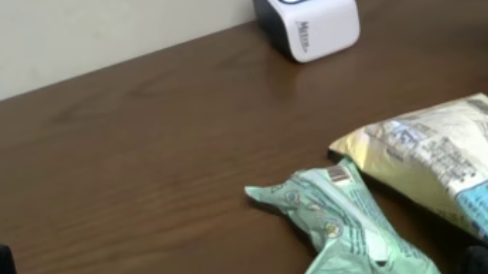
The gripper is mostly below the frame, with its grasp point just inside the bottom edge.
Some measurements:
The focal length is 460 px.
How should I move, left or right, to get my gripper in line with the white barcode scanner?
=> right
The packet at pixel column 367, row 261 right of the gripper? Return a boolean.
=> true
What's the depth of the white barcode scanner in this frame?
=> approximately 48.2 cm
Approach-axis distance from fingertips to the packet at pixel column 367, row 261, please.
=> approximately 12.1 cm
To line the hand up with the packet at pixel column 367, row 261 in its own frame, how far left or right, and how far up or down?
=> right by 7.7 cm and down by 11.7 cm
